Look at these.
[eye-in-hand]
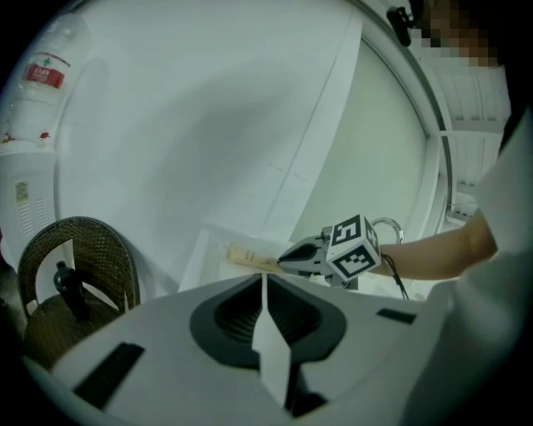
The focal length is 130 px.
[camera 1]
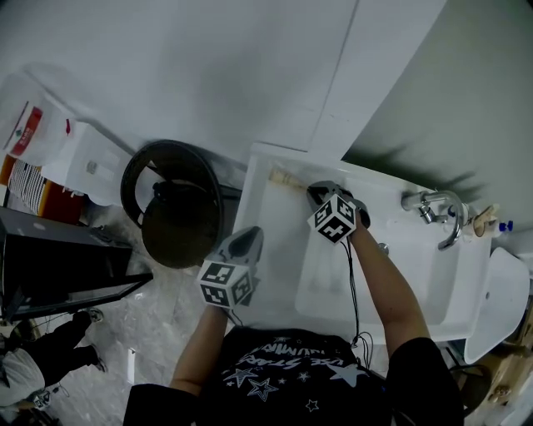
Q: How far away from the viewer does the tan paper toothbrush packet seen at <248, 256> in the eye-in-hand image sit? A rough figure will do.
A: 268 millimetres
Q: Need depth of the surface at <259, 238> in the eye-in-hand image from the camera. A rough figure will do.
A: 350 millimetres
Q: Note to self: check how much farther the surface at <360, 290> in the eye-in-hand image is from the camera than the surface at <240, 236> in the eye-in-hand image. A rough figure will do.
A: 106 millimetres
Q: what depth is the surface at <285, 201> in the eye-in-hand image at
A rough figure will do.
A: 350 millimetres
